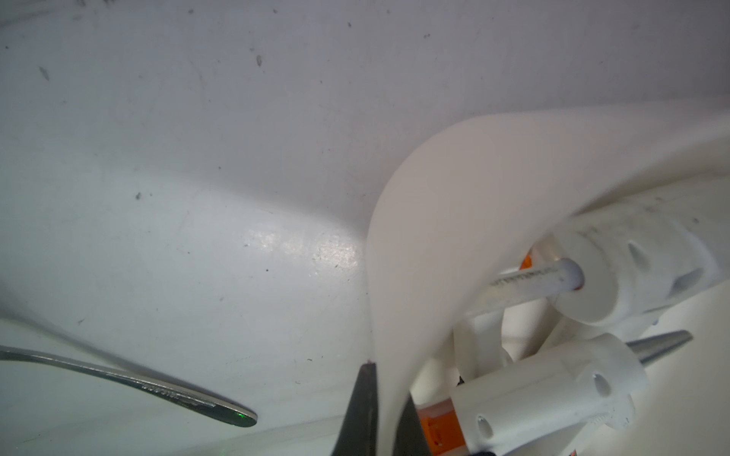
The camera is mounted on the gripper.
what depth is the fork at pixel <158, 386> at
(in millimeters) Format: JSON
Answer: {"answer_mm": 151}
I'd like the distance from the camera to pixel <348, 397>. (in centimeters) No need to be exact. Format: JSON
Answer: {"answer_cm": 18}
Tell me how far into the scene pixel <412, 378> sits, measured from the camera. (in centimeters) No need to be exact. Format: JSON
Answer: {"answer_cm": 8}
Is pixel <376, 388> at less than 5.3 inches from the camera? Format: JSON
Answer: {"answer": true}
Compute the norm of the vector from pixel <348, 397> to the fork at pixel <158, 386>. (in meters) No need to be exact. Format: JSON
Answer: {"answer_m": 0.12}
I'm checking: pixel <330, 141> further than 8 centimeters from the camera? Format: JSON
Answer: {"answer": true}
